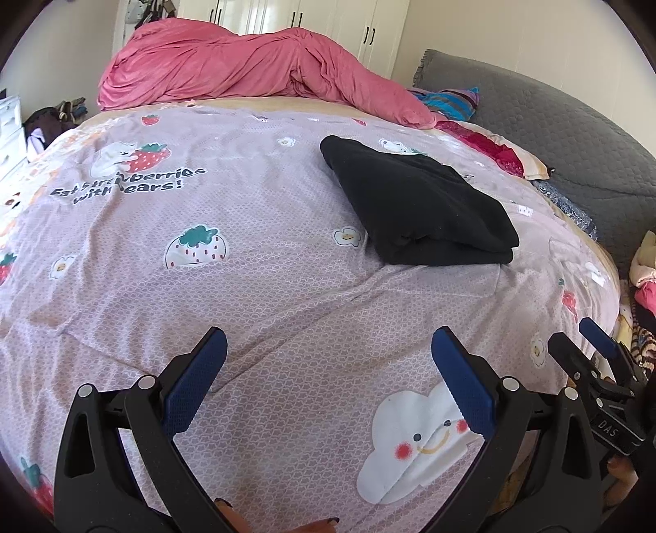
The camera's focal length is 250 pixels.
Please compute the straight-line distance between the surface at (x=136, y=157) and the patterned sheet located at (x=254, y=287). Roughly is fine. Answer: 35 cm.
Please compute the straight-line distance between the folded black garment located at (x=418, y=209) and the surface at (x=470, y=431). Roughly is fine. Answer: 18 cm.
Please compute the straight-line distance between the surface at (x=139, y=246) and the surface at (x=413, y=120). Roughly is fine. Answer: 101 cm.
